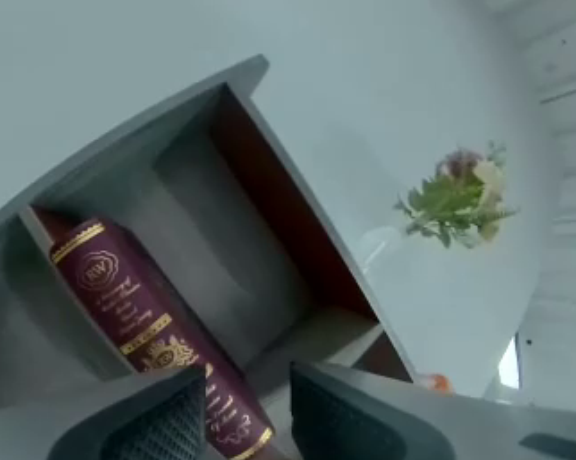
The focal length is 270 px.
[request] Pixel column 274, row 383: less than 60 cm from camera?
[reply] yes
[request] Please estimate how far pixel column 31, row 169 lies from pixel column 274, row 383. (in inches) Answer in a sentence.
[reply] Pixel column 31, row 169 and pixel column 274, row 383 are 16.6 in apart.
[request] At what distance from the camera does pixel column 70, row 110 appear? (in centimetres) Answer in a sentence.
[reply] Seen from the camera, pixel column 70, row 110 lies at a depth of 28.3 cm.
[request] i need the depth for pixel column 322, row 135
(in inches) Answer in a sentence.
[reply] Seen from the camera, pixel column 322, row 135 lies at a depth of 17.6 in.
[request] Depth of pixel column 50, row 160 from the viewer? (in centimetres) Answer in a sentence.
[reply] From the viewpoint of this photo, pixel column 50, row 160 is 27.2 cm away.
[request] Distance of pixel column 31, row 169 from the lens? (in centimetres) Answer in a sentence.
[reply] The distance from the camera to pixel column 31, row 169 is 26.0 cm.
